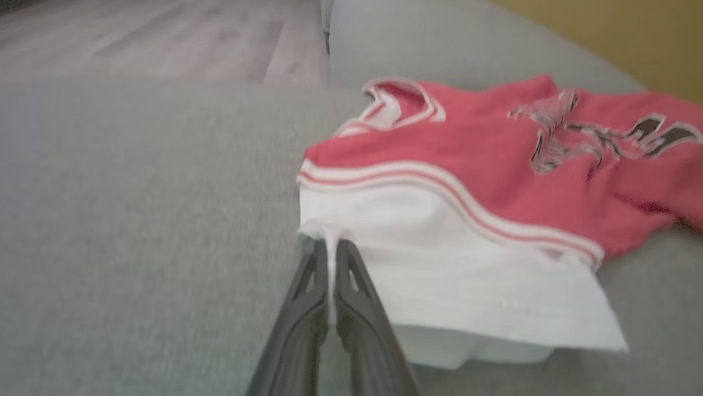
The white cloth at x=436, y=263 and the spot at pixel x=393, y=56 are 19.6 in apart.
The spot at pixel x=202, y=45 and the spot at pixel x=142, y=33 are 13.3 in apart.
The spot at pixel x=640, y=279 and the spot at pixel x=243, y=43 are 71.0 in apart.
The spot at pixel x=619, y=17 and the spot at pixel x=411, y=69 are 23.9 in apart.
